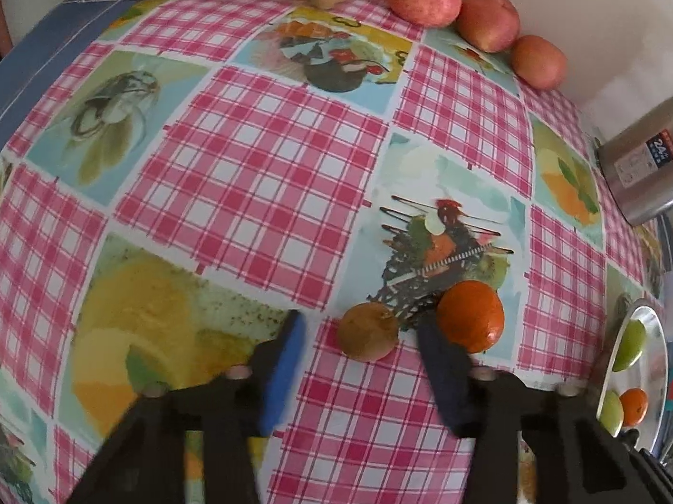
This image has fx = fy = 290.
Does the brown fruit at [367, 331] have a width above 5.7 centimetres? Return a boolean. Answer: False
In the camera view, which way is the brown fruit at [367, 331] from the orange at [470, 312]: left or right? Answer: Left.
